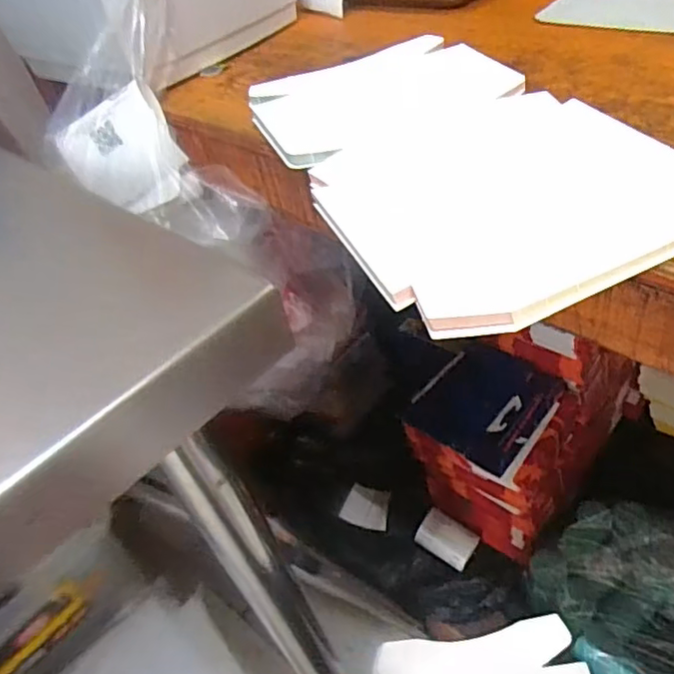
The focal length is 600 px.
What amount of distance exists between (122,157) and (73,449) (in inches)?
12.44

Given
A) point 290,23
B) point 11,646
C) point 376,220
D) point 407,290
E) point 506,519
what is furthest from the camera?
point 506,519

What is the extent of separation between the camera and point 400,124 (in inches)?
15.48

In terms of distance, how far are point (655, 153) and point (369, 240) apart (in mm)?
166

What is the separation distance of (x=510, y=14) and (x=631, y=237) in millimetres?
372

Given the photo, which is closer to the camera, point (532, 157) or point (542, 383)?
point (532, 157)

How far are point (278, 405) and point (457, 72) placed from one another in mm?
370

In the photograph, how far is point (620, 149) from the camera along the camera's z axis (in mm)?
315

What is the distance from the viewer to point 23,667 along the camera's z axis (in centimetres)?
76.5

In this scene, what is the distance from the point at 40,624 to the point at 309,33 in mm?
722

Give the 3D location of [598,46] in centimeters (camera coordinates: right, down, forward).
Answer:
(20.9, -23.3, 44.5)

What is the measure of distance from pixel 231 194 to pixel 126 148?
8.8 centimetres

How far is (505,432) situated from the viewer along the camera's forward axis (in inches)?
29.76

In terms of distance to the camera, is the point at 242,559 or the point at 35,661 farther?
the point at 35,661

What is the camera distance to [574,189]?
30.5 cm

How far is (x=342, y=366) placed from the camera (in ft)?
3.529

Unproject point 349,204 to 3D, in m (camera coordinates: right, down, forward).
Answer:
(0.008, -0.073, 0.327)

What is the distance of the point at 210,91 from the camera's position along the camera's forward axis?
1.647 ft

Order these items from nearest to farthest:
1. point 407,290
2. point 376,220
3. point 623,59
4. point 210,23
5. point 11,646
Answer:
point 407,290 < point 376,220 < point 623,59 < point 210,23 < point 11,646

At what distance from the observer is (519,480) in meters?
0.719

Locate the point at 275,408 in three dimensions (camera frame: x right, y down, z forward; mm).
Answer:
(-60, 72, 642)

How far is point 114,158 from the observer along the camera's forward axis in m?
0.481

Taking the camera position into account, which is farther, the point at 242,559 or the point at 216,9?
the point at 216,9
